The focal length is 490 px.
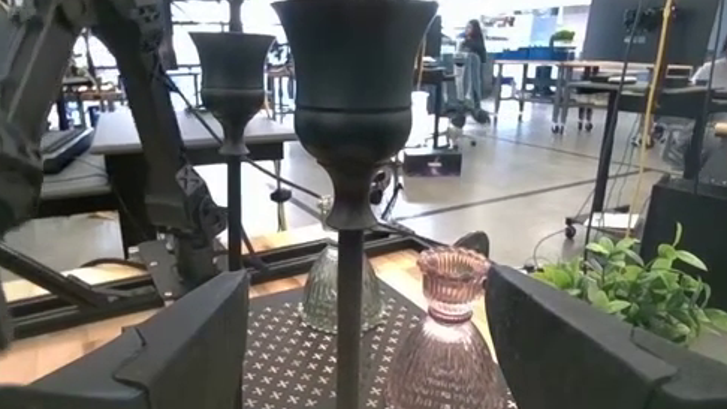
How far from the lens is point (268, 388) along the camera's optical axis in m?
0.30

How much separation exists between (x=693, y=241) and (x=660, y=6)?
116.0 cm

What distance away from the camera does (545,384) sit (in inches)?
3.38

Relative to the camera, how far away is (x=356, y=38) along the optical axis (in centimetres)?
8.6

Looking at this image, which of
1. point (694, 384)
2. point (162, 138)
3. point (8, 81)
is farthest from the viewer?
point (162, 138)

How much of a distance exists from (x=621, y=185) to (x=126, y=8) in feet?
13.05

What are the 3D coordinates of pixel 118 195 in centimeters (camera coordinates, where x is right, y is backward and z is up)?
(-52.1, -99.1, 1.9)

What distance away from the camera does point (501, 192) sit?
13.696ft

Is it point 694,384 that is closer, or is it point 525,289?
point 694,384

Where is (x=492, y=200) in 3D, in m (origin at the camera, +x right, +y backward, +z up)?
(1.022, -3.966, 0.036)

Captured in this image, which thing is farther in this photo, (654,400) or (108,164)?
(108,164)

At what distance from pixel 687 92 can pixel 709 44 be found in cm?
24.0

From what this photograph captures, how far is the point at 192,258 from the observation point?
0.66 m

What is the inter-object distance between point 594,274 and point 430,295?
11.29 inches

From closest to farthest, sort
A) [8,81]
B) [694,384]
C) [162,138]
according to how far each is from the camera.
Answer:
[694,384]
[8,81]
[162,138]

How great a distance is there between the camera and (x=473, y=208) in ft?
12.34

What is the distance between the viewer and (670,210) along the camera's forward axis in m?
2.32

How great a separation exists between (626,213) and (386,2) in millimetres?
3602

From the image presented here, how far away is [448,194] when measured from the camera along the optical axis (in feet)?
13.53

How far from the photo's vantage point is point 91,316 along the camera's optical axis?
0.60m

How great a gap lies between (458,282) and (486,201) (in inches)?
148.79

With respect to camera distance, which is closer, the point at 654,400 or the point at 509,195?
the point at 654,400

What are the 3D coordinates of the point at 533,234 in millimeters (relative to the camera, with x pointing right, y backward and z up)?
(1111, -3294, -198)
